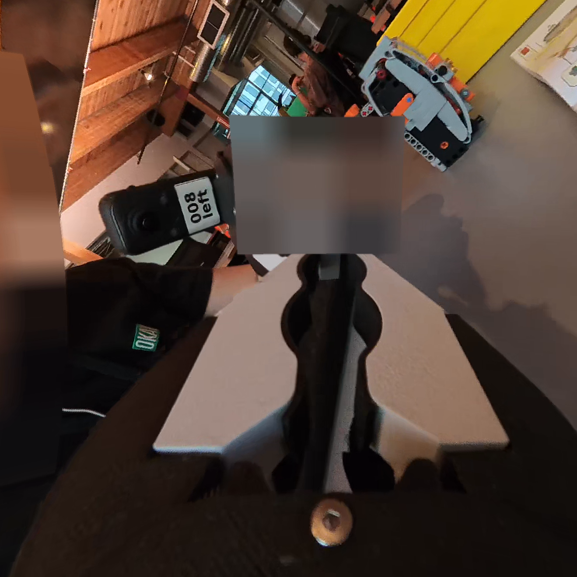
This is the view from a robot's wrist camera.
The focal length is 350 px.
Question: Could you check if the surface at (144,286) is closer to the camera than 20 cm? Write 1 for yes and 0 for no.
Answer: 0

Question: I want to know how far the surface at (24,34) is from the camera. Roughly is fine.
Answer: Approximately 305 cm.

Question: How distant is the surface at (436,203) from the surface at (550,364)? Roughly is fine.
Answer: Around 20 cm.

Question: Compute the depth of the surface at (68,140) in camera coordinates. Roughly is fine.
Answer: Roughly 372 cm from the viewpoint.

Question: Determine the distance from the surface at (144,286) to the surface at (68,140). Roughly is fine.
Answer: Just about 403 cm.

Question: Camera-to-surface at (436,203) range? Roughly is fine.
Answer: That's 31 cm.

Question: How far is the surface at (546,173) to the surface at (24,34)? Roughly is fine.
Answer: Roughly 410 cm.

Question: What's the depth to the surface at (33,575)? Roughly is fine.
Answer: The surface at (33,575) sits about 6 cm away.

